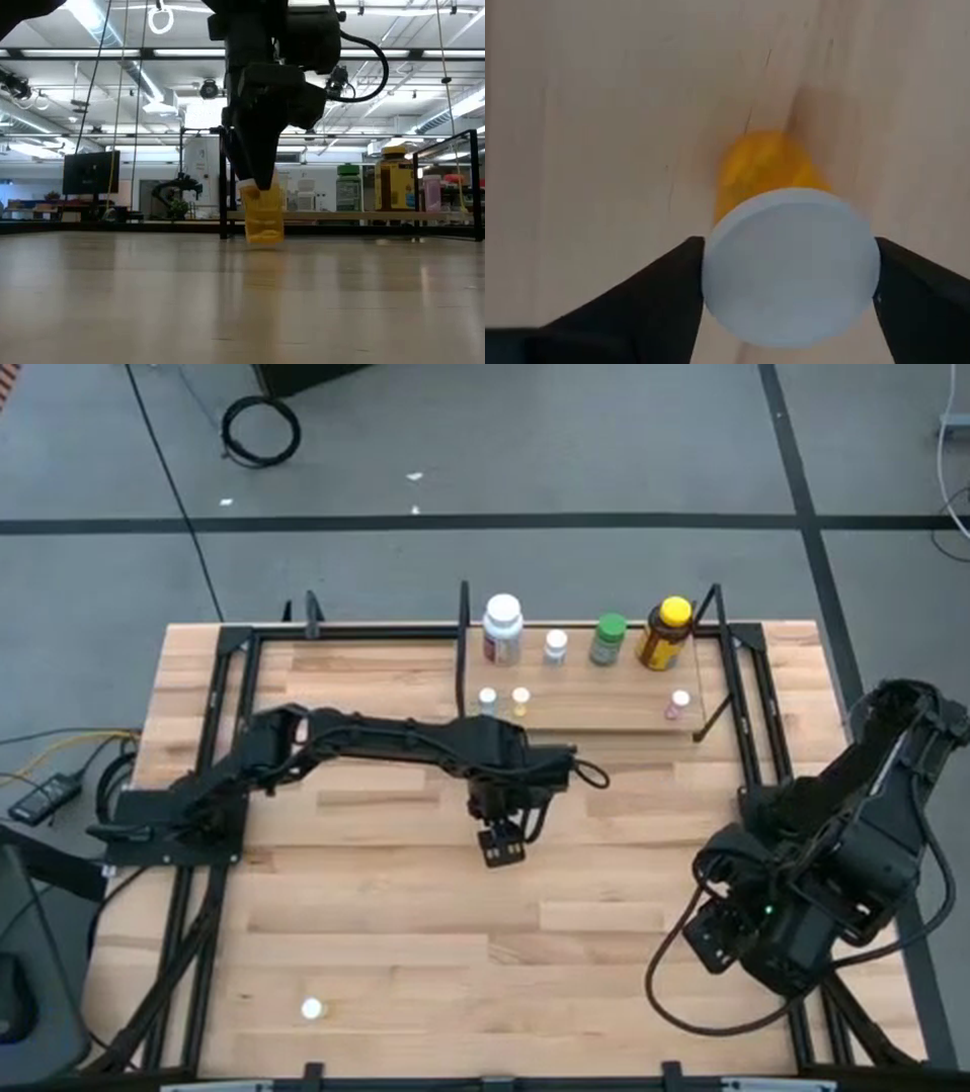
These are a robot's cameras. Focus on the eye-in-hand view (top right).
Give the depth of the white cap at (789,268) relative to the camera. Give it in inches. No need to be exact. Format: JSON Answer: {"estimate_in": 3}
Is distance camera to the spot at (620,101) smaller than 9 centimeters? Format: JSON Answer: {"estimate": false}
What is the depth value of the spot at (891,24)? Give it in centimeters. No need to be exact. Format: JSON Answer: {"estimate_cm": 15}
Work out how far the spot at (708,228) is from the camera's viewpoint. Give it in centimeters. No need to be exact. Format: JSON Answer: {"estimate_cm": 16}
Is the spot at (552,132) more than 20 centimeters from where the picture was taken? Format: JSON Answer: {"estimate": false}
